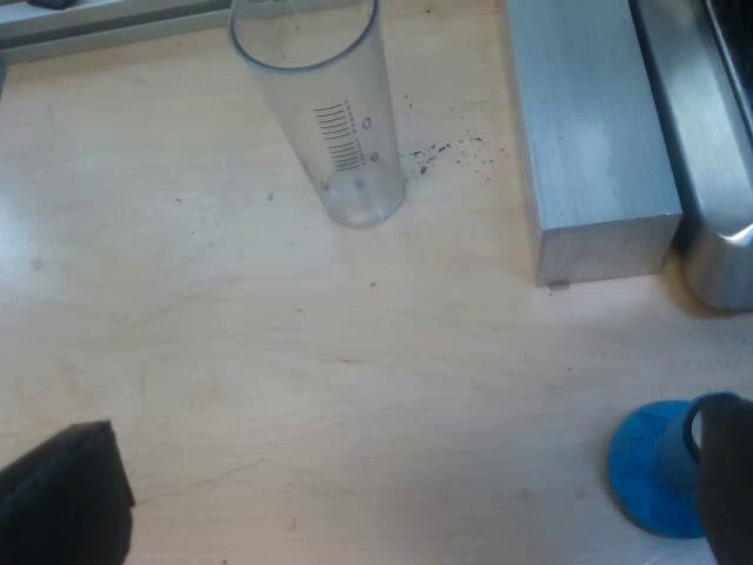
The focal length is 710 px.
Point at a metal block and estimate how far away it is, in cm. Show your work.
Location: (605, 203)
Edge pixels: (528, 143), (660, 128)
Size in the image = √((660 − 528)² + (143 − 128)²) = 133 px
True size ≈ 4.9 cm
Distance = focal length × true size / size in the image = 710 × 4.9 / 133 = 26.2 cm
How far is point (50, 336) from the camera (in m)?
0.338
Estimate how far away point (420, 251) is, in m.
0.326
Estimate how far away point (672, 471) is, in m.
0.241
